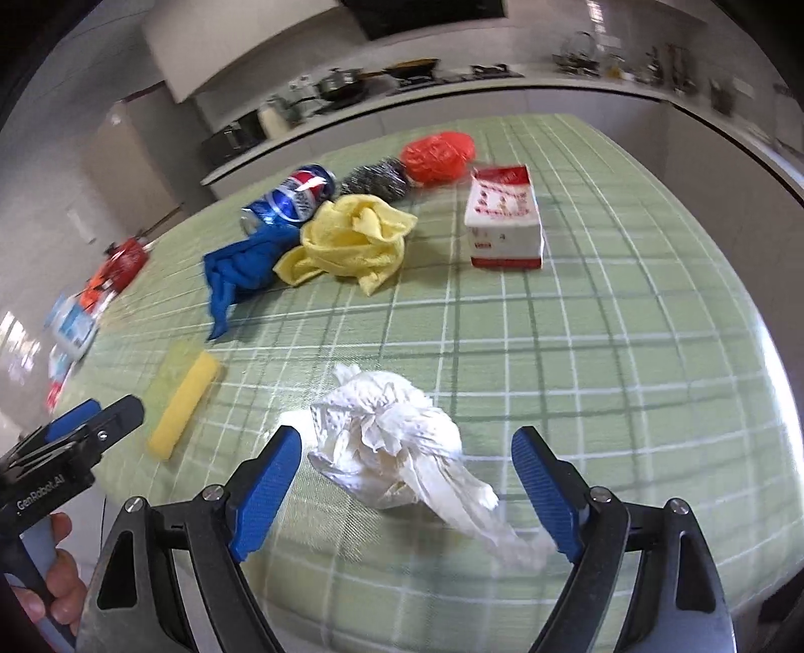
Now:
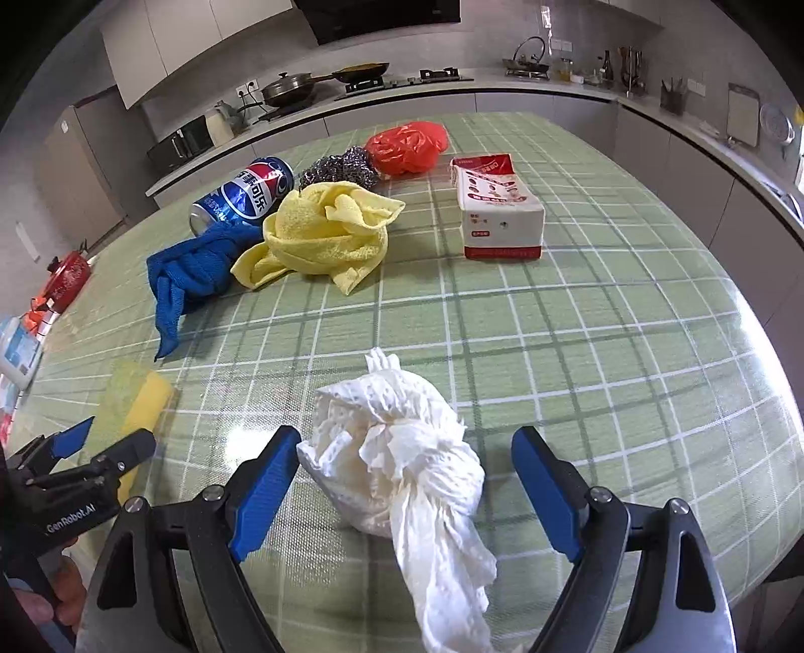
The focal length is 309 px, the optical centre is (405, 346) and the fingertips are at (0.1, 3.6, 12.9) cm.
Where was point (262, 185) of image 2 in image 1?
[305, 192]
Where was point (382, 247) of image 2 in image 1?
[398, 256]
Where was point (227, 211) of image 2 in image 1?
[273, 216]
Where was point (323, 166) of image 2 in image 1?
[359, 175]
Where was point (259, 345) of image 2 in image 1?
[293, 334]
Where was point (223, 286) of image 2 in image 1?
[268, 281]
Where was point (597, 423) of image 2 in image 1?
[562, 424]
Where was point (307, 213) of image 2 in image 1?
[337, 223]
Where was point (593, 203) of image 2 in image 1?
[611, 212]
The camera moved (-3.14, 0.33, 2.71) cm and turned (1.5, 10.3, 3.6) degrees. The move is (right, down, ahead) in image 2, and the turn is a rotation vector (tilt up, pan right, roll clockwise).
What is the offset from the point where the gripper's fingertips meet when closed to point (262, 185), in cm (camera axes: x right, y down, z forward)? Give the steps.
Same point in image 1: (305, 192)
Lens distortion: too large to triangulate
Estimated depth ~ 23.9 cm
Right of the camera ~ -13.5 cm
Down from the camera ~ -15.2 cm
From the fingertips = (right, down, depth) - fingertips = (-13.5, -15.2, 23.9) - (0.1, 3.6, 12.9) = (-13.6, -18.8, 11.0) cm
Between the fingers? no
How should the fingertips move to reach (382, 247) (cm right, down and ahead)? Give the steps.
Same point in image 1: (398, 256)
Lens distortion: small
With the camera's turn undone = (398, 256) rotated by (-1.5, -10.3, -3.6) degrees = (336, 265)
Parallax in x = 336 - 382 = -46 px
Pixels from centre = 336 - 405 = -69 px
Depth = (focal length * move right - pixels from centre * move ahead) / parallax = (309 * (-3.14) - (-69) * 2.71) / (-46) = (-970.26 - (-186.99)) / (-46) = -783.27 / (-46) = 17.0 cm
Right of the camera ~ -1.3 cm
Down from the camera ~ -5.7 cm
From the fingertips = (right, down, depth) - fingertips = (-1.3, -5.7, 17.0) - (0.1, 3.6, 12.9) = (-1.4, -9.3, 4.1) cm
Between the fingers? no
